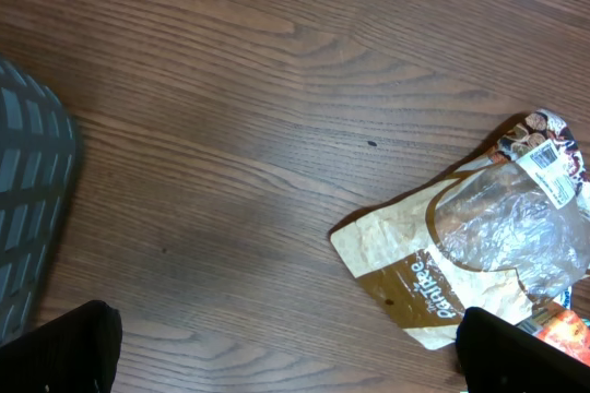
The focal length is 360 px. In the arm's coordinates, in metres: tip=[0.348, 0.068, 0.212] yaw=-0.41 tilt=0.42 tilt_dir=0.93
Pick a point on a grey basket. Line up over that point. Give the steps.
Grey basket: pixel (7, 137)
Going straight down, the gripper lands at: (260, 222)
Offset right in the picture ≈ -0.134 m
Offset up in the picture ≈ 0.060 m
Picture right, in the arm's axes = (cos(yaw), sin(yaw)) = (cos(-0.41), sin(-0.41)) = (0.917, -0.399)
Picture up, in the arm's axes = (-sin(yaw), cos(yaw)) = (0.399, 0.917)
Move = offset right × picture right + offset up × picture up = -0.134 × (0.917, -0.399) + 0.060 × (0.399, 0.917) = (-0.099, 0.108) m
Goal = tip + move = (0.348, 0.068) + (-0.099, 0.108) = (0.249, 0.176) m
Distance to move = √((-0.099)² + 0.108²) = 0.147 m
Lined up already (within 0.02 m)? 0.147 ≥ 0.02, so no
